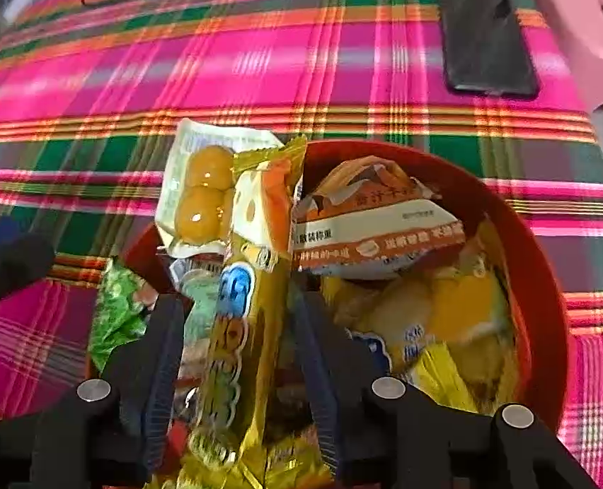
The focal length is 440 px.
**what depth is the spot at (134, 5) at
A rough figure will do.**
Depth: 47 centimeters.

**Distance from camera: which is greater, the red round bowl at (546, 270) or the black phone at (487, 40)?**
The black phone sits farther back.

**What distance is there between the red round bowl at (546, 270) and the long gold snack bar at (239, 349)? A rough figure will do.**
They're about 13 centimeters apart.

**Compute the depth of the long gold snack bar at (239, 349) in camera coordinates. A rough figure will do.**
Close to 14 centimeters.

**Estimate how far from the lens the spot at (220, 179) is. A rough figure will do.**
The camera is 20 centimeters from the spot at (220, 179).

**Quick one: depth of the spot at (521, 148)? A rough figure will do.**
The depth is 27 centimeters.

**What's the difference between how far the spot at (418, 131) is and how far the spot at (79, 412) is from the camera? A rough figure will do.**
Roughly 22 centimeters.

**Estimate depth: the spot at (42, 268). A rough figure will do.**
14 centimeters.

